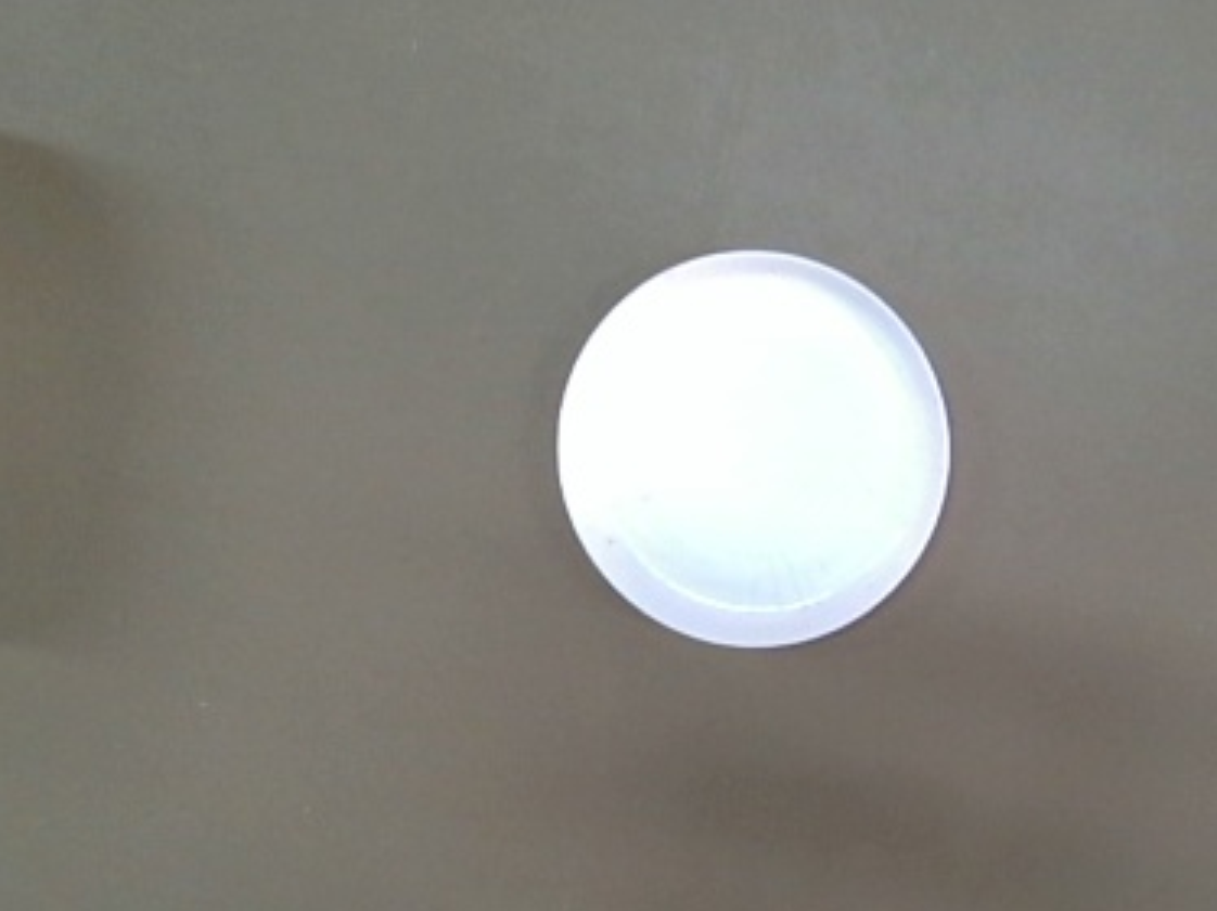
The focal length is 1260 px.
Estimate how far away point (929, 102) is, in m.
0.570
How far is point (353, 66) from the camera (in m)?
0.592
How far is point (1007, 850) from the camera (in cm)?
64.1
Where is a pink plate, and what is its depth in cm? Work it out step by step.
Pixel: (753, 444)
Edge pixels: (754, 252), (754, 649)
Apparent span = 649 - 252 = 397 px
True span ≈ 18.8 cm
Distance from the camera = focal length · true span / apparent span = 1260 · 18.8 / 397 = 59.7 cm
